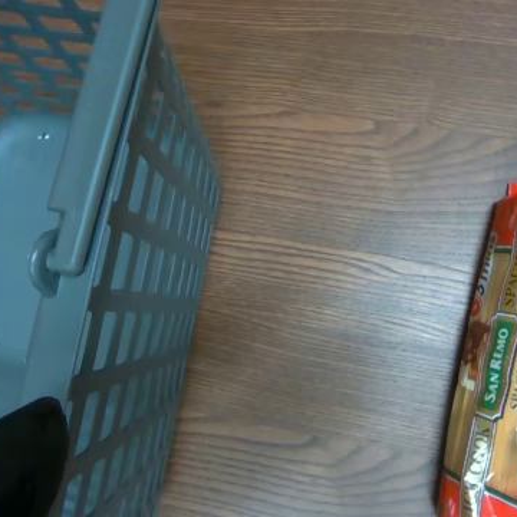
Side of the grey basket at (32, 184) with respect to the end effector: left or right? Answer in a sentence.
The grey basket at (32, 184) lies to the gripper's left.
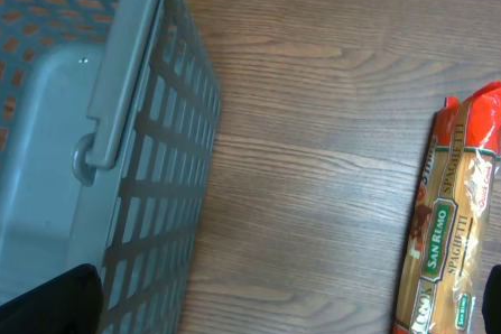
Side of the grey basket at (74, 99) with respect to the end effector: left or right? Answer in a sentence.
The grey basket at (74, 99) lies to the gripper's left.
